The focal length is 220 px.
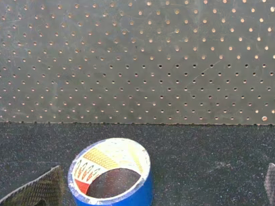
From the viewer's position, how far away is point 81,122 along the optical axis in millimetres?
409

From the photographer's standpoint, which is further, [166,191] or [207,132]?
[207,132]

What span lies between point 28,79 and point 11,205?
35.5 centimetres

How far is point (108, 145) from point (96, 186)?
0.180 feet

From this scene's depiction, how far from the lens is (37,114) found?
41.9 centimetres

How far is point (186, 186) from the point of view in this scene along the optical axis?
10.51 inches

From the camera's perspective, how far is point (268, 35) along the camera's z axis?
0.284 metres

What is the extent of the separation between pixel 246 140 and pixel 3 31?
40.8cm

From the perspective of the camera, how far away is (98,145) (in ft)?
0.921

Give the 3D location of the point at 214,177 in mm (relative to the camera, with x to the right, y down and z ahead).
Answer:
(99, 95, 272)

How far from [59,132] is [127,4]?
0.237 meters

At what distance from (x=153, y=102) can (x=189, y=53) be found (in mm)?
99

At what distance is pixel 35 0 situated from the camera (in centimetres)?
33.0

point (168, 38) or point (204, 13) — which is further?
point (168, 38)

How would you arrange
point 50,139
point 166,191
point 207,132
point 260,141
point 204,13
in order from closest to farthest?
point 166,191 < point 204,13 < point 260,141 < point 207,132 < point 50,139

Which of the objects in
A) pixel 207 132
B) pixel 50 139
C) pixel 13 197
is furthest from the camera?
pixel 50 139

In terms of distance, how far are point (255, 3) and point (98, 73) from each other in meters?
0.248

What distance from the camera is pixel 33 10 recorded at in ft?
1.104

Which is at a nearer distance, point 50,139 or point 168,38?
point 168,38

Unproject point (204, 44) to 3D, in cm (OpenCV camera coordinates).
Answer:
(9.6, -8.5, 30.7)

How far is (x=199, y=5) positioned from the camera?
0.286 metres

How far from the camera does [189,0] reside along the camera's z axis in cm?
28.7

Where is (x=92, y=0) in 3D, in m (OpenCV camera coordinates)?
(-0.061, -0.142, 0.313)
